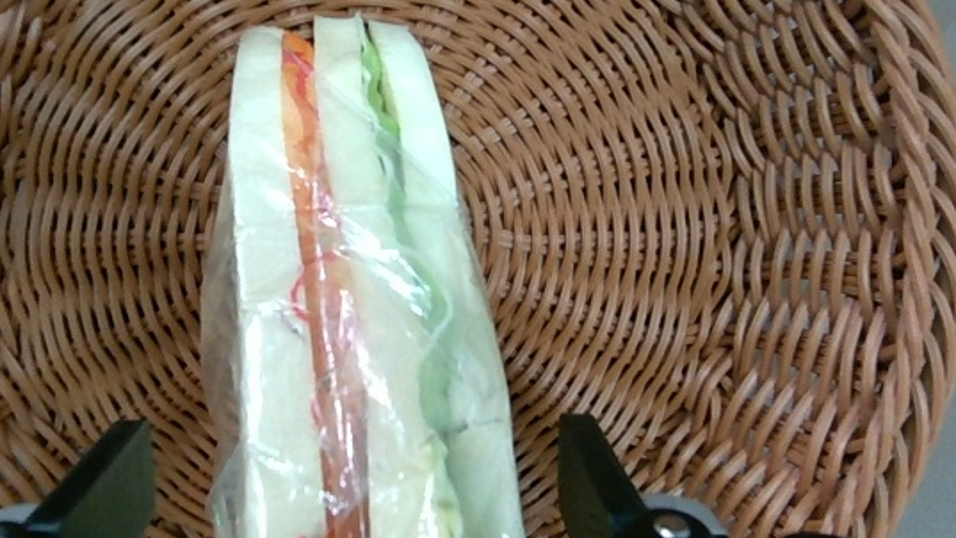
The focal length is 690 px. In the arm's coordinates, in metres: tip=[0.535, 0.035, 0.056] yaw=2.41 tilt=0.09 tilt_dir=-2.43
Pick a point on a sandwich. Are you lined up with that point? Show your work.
Sandwich: at (355, 326)
Where the gripper would land: (351, 395)
Error right in the image ≈ 0.004 m
Error up in the image ≈ 0.027 m
Image right, in the arm's axes = (cos(yaw), sin(yaw)) = (cos(2.41), sin(2.41)) = (-0.744, 0.668)
Image up, in the arm's axes = (-sin(yaw), cos(yaw)) = (-0.668, -0.744)
Move = error right * image right + error up * image up = 0.004 * (-0.744, 0.668) + 0.027 * (-0.668, -0.744) = (-0.021, -0.017) m
Target = tip + move = (0.535, 0.035) + (-0.021, -0.017) = (0.514, 0.018) m
Length of the move = sqrt((-0.021)^2 + (-0.017)^2) = 0.027 m
Lined up (within 0.02 m)? 0.027 >= 0.02, so no
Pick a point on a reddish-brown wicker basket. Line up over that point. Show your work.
Reddish-brown wicker basket: at (684, 91)
Where the gripper would land: (351, 395)
Error right in the image ≈ 0.099 m
Error up in the image ≈ 0.073 m
Image right, in the arm's axes = (cos(yaw), sin(yaw)) = (cos(2.41), sin(2.41)) = (-0.744, 0.668)
Image up, in the arm's axes = (-sin(yaw), cos(yaw)) = (-0.668, -0.744)
Move = error right * image right + error up * image up = 0.099 * (-0.744, 0.668) + 0.073 * (-0.668, -0.744) = (-0.122, 0.012) m
Target = tip + move = (0.535, 0.035) + (-0.122, 0.012) = (0.413, 0.047) m
Length of the move = sqrt((-0.122)^2 + 0.012^2) = 0.123 m
Lined up before the move (within 0.02 m)? 0.123 >= 0.02, so no
